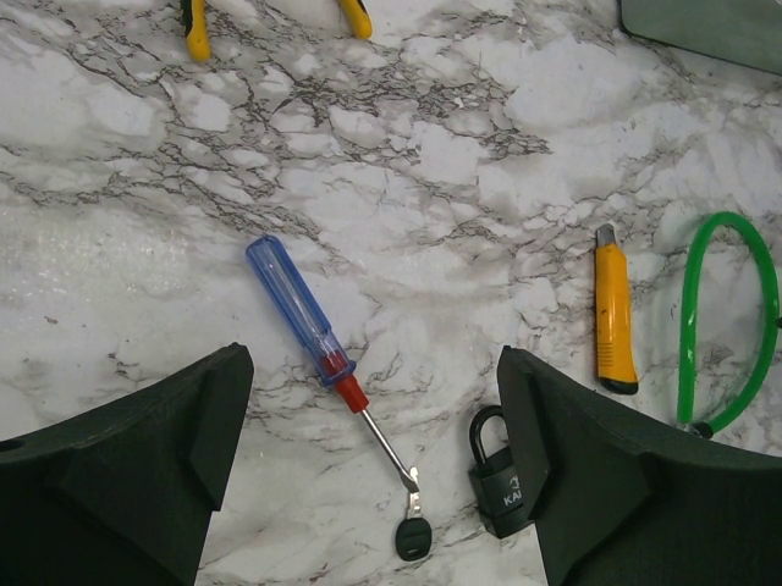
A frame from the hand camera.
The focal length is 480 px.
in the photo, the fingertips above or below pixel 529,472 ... above
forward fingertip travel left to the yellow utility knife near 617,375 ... 4.7 in
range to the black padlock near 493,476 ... 13.2 in
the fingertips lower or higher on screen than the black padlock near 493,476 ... higher
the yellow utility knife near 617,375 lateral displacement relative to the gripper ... 7.4 in right
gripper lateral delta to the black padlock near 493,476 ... 3.0 in right
